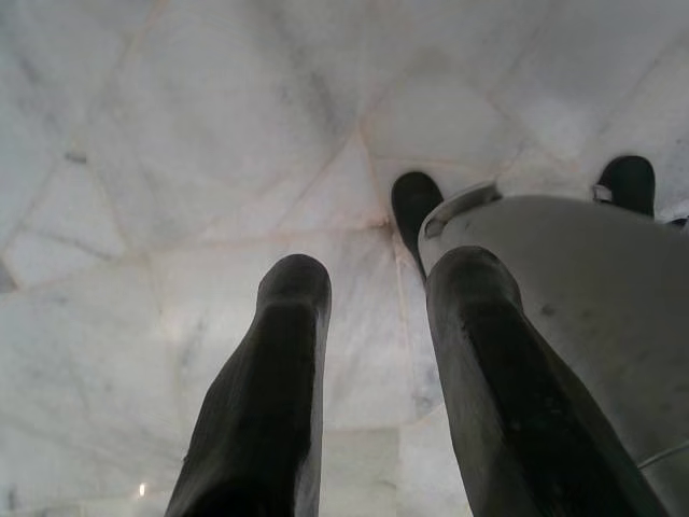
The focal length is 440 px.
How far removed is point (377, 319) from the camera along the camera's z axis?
618mm

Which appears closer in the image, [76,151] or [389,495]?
[76,151]

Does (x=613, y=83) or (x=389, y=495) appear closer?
(x=613, y=83)

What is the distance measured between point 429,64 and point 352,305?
0.334 metres

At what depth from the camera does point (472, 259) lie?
0.306 ft

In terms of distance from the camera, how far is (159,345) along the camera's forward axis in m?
0.649

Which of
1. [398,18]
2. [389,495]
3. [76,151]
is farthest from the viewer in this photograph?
[389,495]

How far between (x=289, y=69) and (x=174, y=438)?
0.575m

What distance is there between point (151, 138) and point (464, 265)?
60.1 cm

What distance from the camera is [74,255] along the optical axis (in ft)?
2.069

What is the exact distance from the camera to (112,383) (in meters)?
0.668

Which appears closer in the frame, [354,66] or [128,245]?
[354,66]

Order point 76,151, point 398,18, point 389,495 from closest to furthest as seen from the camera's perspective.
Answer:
point 398,18
point 76,151
point 389,495

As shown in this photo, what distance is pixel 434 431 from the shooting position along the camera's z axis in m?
0.647

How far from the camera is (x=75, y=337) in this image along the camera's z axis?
657 millimetres

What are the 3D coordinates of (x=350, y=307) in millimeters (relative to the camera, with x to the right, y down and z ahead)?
(3, 72, 618)

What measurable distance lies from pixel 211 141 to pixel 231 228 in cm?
12.0

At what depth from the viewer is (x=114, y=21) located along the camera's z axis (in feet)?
1.843

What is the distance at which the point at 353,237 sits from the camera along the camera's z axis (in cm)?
59.9

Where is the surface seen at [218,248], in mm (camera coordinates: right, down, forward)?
(-184, -12, 614)

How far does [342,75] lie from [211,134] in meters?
0.191

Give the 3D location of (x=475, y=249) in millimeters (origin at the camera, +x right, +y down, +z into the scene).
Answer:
(28, -2, 98)

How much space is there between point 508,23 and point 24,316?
0.798m
